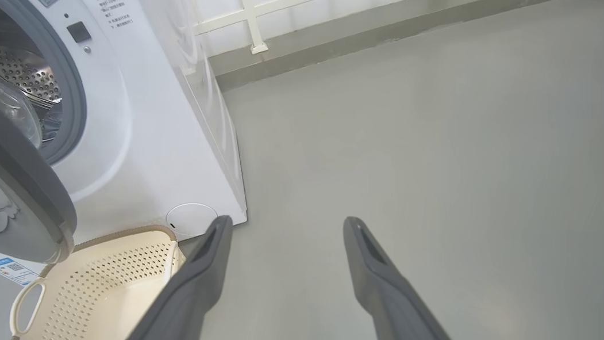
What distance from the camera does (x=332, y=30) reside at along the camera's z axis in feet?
3.760

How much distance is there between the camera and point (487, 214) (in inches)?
21.09

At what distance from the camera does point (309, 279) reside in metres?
0.501

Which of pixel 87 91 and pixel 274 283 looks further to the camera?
pixel 274 283

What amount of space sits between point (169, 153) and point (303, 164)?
1.141ft

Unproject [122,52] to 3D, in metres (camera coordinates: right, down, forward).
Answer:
(-0.231, -0.151, 0.346)

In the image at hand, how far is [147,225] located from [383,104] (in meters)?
0.679

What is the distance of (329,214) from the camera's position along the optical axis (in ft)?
1.954

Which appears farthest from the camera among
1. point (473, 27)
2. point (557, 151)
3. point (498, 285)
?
point (473, 27)

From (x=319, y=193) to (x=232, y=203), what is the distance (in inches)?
7.72

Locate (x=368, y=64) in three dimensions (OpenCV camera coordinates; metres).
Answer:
(0.223, -0.361, 1.008)

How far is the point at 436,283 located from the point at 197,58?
1.971ft

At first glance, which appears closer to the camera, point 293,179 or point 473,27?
point 293,179

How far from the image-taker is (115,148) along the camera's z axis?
0.442 m

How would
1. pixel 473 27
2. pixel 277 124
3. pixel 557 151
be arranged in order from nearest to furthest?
pixel 557 151 → pixel 277 124 → pixel 473 27

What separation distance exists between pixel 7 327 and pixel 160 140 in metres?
0.587

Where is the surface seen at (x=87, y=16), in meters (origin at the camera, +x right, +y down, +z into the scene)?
(-0.263, -0.189, 0.323)

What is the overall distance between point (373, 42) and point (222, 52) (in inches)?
23.35

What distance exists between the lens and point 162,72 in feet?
1.225

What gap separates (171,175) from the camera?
485mm

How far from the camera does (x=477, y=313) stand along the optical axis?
16.75 inches

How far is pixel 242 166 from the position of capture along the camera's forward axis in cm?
75.9
